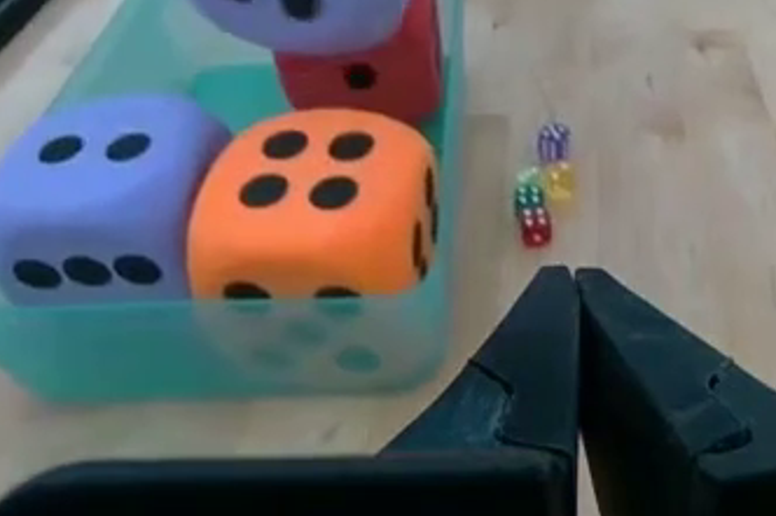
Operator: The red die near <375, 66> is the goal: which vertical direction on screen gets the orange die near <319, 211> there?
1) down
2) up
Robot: 2) up
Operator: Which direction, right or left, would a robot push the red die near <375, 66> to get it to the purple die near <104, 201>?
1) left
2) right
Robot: 1) left
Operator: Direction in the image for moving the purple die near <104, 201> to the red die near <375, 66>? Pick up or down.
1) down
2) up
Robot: 2) up
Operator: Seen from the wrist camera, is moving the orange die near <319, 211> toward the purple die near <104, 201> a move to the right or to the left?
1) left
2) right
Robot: 1) left
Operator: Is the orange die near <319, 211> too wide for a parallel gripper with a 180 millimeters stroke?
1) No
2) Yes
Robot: 1) No
